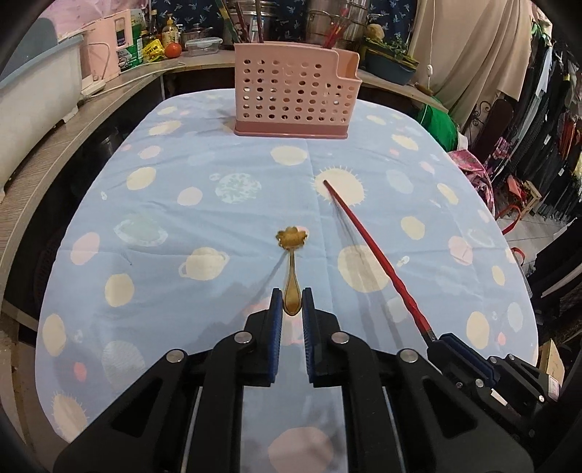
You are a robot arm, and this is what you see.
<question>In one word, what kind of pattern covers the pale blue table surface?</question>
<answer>Dots</answer>
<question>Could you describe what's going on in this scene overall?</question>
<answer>A black robot gripper reaches over a table with a pale blue covering, where a small metal-headed tool and a long red stick can be seen. A pink container with small holes stands at the far side of the table. Around it are cluttered counters with various household items, and clothes hang on the right.</answer>
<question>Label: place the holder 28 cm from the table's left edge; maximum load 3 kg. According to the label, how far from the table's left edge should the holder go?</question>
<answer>The holder should go 28 cm from the table's left edge.</answer>
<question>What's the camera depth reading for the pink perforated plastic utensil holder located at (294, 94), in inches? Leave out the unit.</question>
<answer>10.7</answer>
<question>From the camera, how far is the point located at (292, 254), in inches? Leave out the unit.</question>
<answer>8.0</answer>
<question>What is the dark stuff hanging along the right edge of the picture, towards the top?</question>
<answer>It looks like a row of hanging clothes.</answer>
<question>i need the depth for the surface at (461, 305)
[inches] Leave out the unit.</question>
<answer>7.4</answer>
